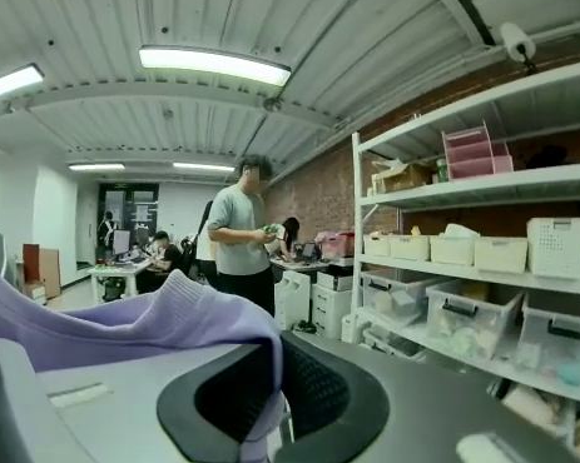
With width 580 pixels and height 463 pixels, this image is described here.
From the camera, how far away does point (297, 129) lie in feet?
9.44

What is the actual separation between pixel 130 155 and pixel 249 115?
260.7cm

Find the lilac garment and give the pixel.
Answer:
(120,323)

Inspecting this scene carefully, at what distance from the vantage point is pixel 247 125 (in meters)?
2.71

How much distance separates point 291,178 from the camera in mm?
3838

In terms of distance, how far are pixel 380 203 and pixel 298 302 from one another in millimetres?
1358

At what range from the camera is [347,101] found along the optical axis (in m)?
2.13

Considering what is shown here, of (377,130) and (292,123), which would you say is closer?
(377,130)

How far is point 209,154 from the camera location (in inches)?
141.43

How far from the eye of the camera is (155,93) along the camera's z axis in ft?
4.93

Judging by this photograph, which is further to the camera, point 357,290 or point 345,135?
point 345,135

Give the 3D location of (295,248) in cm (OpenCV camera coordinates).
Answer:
(8.5, 27.9, 311.8)

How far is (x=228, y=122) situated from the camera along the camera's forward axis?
2555 millimetres

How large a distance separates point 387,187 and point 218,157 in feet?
11.63

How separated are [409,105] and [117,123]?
150.98 inches

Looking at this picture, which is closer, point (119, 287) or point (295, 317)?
point (295, 317)

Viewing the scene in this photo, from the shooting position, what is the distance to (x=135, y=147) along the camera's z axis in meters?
2.84

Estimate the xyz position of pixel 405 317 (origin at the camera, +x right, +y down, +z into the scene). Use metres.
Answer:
(0.713, 0.518, 1.008)
